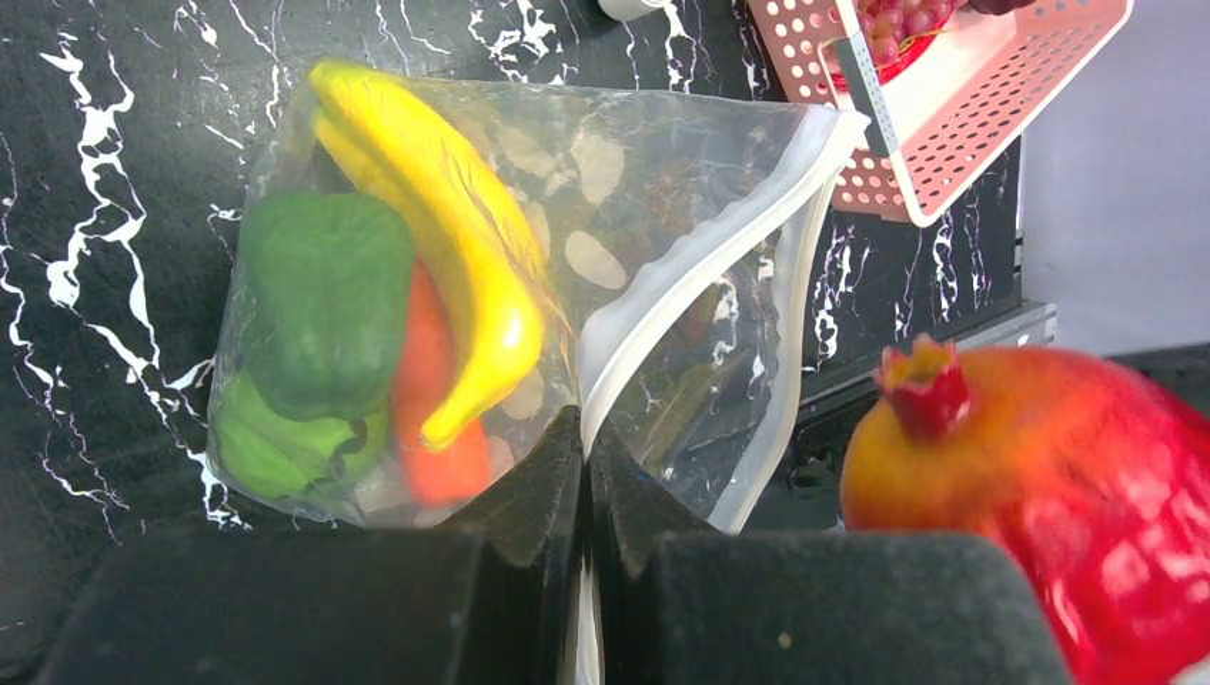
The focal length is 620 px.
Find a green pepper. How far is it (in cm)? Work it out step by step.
Position in the image: (326, 243)
Opposite edges: (323, 417), (326, 195)
Size in the image = √((326 − 323)² + (417 − 195)²) = 222 px
Actual size ≈ 8.7 cm
Depth = focal length × actual size / size in the image = 620 × 8.7 / 222 = 24.3 cm
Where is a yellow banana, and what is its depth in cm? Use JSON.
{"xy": [401, 153], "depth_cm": 24.7}
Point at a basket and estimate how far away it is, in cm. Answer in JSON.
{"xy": [968, 96], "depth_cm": 51.3}
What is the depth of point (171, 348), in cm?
30.0
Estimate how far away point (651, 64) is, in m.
0.39
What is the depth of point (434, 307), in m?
0.24
